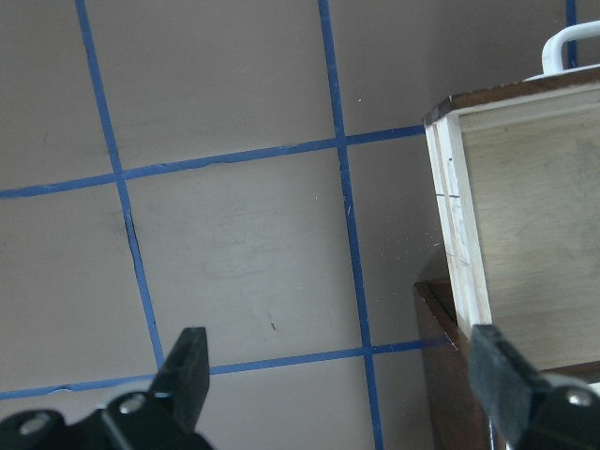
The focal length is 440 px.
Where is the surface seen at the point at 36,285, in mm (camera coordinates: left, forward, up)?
(302, 486, -68)

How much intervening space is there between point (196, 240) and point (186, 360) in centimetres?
36.3

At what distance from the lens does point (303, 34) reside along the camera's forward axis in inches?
17.04

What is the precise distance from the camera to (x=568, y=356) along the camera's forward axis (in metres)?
0.352

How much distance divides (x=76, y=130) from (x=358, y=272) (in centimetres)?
33.2

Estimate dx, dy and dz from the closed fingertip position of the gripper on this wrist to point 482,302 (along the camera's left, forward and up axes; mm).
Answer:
(-110, 145, -16)

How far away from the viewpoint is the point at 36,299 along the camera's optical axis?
1.603ft

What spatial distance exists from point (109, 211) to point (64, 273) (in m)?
0.089

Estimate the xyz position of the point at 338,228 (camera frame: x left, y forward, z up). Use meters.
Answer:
(-0.034, 0.467, -0.005)

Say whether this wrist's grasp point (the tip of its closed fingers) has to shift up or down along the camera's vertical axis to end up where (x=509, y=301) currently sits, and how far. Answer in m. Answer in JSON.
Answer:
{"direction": "down", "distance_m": 0.023}

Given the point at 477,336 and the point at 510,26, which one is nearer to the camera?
the point at 477,336

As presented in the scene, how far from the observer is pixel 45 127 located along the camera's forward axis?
1.490 ft

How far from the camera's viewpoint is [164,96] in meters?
0.446

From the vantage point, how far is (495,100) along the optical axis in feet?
0.897

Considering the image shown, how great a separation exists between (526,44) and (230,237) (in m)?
0.358

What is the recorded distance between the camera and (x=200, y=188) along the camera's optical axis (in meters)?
0.463

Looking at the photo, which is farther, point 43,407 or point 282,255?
point 43,407

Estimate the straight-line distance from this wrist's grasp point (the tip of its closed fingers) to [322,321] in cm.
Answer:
33.4

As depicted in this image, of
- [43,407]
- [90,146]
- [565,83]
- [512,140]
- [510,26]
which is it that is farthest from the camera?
[43,407]

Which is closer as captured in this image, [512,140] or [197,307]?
[512,140]

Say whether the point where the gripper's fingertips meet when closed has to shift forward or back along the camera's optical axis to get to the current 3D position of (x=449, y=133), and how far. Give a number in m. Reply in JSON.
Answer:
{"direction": "forward", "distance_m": 0.133}

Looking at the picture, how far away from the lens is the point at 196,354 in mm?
129

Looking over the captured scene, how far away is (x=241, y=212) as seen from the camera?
466 millimetres

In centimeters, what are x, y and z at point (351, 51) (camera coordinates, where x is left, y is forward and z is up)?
(-4.3, 43.5, 17.2)

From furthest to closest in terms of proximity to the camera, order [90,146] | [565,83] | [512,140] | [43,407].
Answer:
[43,407] → [90,146] → [512,140] → [565,83]

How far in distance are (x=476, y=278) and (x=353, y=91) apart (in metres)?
0.233

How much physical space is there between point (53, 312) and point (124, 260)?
0.105 meters
